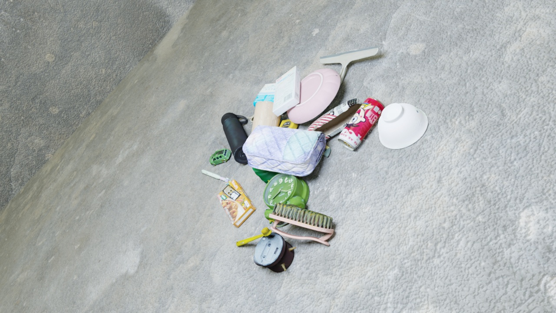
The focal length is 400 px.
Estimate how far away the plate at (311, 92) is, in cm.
115.0
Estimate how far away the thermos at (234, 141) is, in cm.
131.7
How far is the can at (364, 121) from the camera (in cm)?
98.7
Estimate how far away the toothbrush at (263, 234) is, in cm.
97.9
